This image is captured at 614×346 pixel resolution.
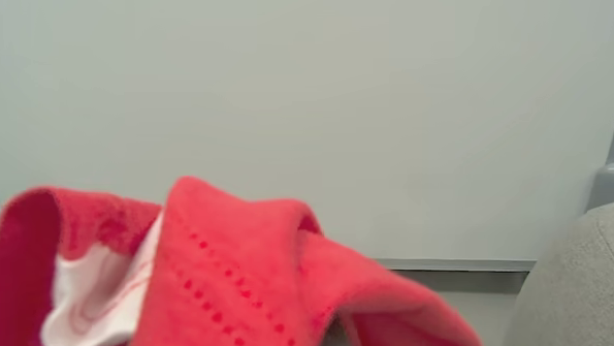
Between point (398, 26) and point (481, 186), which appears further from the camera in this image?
point (481, 186)

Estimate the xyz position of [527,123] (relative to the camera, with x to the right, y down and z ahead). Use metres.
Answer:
(0.274, -0.060, 0.663)

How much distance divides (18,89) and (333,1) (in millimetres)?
458

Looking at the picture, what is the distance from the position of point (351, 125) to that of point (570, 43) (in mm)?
265

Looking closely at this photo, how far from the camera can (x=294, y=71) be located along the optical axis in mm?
657

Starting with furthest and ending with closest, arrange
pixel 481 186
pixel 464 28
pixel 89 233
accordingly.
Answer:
1. pixel 481 186
2. pixel 464 28
3. pixel 89 233

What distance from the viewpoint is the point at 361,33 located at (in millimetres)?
630

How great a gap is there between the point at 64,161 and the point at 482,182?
1.990ft

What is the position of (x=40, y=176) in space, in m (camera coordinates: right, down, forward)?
(-0.419, 0.004, 0.760)

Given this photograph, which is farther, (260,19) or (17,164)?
(17,164)

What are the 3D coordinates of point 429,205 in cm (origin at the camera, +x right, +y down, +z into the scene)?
(17.1, 4.7, 72.7)

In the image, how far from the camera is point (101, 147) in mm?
728

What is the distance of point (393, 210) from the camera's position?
2.411 ft

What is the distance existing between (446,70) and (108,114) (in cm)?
45.4

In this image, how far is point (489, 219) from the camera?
0.728 m

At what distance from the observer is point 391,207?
0.734 meters

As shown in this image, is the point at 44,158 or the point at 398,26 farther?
the point at 44,158

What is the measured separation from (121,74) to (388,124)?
1.193ft

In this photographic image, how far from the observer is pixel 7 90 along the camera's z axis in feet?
2.289

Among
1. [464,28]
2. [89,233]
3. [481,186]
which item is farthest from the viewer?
[481,186]

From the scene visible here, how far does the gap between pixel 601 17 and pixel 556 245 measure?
11.95 inches

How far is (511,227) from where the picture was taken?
731 mm

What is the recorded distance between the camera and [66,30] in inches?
25.69
